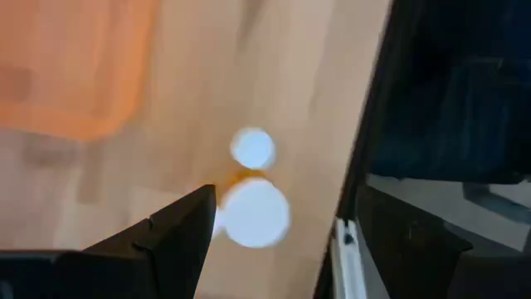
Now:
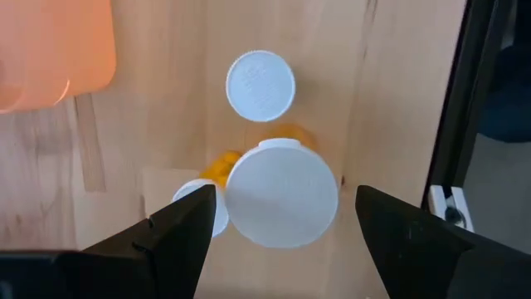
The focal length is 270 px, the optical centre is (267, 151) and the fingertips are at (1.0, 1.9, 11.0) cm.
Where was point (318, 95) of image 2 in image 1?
[283, 157]
